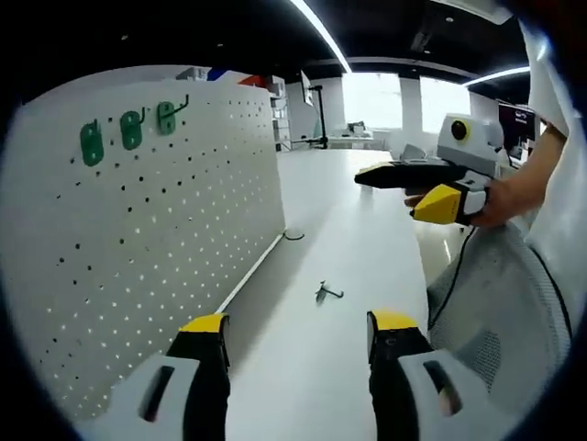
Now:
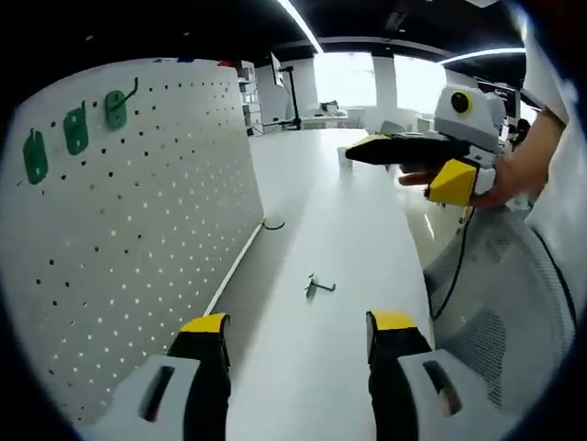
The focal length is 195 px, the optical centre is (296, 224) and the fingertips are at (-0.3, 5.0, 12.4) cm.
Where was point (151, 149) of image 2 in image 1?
[194, 155]
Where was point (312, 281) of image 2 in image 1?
[323, 286]
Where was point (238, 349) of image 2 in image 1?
[244, 349]
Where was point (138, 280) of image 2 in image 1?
[154, 275]
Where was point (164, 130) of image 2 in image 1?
[206, 139]
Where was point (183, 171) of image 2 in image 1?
[219, 177]
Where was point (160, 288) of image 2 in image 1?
[175, 286]
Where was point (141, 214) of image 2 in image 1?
[180, 210]
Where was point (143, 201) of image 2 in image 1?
[183, 199]
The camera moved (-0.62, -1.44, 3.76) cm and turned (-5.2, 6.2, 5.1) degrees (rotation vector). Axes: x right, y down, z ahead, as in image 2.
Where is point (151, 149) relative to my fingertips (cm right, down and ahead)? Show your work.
Same point in image 1: (194, 155)
Lens distortion: too large to triangulate
Depth ≈ 16.4 cm
Right of the camera ≈ -16.5 cm
Down from the camera ≈ -8.6 cm
From the fingertips = (right, down, depth) − fingertips = (-16.5, -8.6, 16.4) − (-0.3, 5.0, 12.4) = (-16.2, -13.6, 4.0) cm
Would the fingertips close on that exact spot? no
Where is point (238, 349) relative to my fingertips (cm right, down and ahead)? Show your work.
Same point in image 1: (244, 349)
Lens distortion: too large to triangulate
Depth ≈ 22.6 cm
Right of the camera ≈ -8.2 cm
Down from the camera ≈ 17.8 cm
From the fingertips = (right, down, depth) − fingertips = (-8.2, 17.8, 22.6) − (-0.3, 5.0, 12.4) = (-7.9, 12.8, 10.2) cm
Would the fingertips close on that exact spot? no
